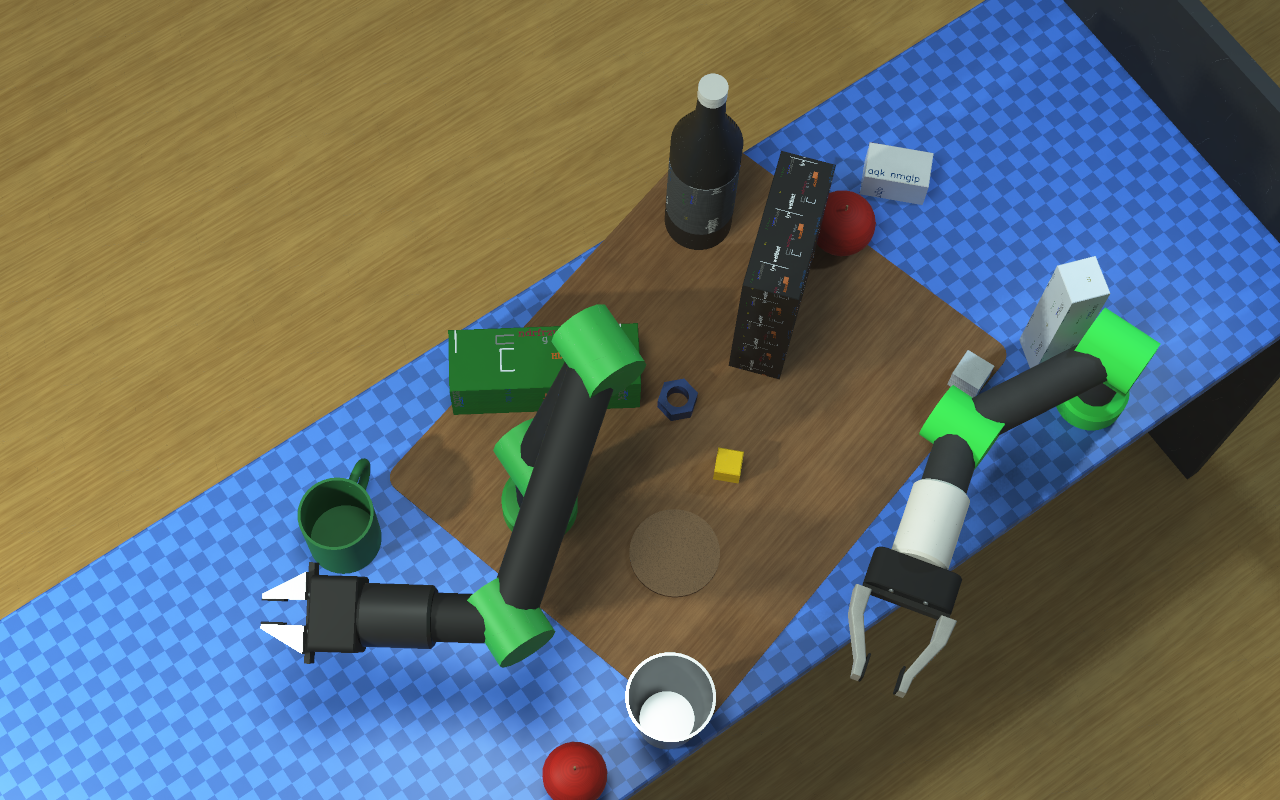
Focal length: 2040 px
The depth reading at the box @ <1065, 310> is 2.1 m.
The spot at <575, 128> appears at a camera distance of 3.0 m.
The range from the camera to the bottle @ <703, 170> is 2.1 m.
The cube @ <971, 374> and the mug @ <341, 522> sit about 0.7 m from each other.
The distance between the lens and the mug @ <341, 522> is 2.2 m.
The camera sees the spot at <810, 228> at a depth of 2.1 m.
